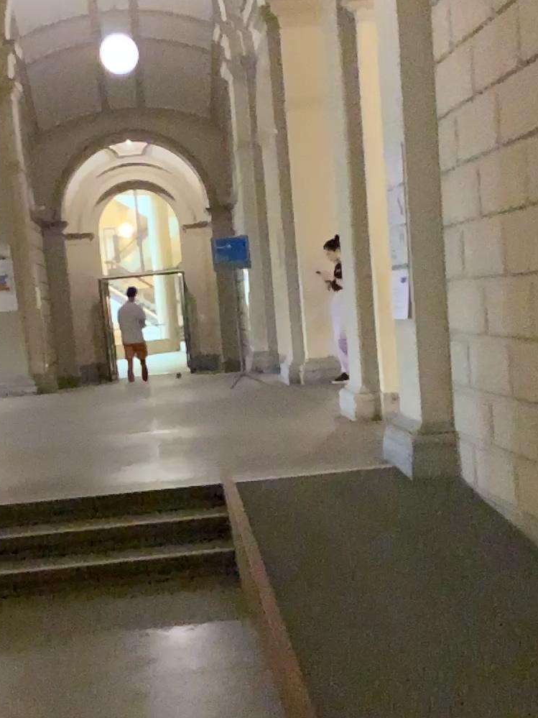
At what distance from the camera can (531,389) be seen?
506cm

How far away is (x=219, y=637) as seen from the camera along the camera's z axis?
4.84m

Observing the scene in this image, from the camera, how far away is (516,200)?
508cm

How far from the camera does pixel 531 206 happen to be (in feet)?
16.0

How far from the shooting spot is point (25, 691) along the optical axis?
437cm
